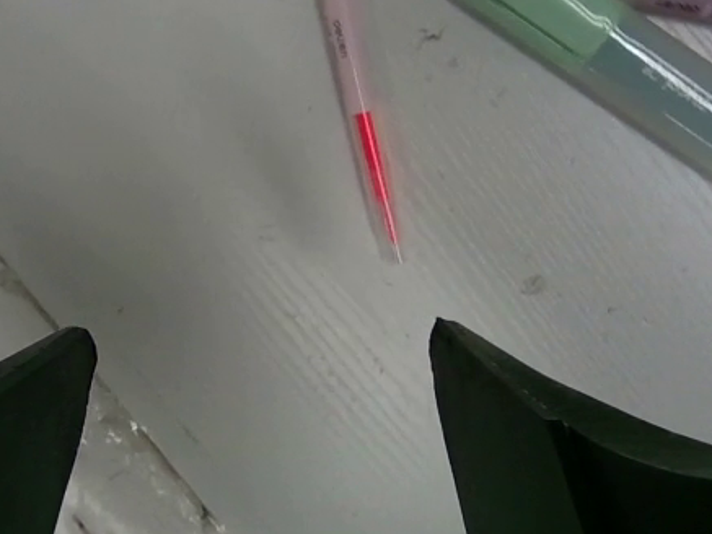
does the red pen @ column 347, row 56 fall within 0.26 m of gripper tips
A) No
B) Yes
B)
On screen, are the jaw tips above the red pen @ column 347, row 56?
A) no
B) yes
A)
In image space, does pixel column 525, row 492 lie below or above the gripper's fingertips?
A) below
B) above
A)
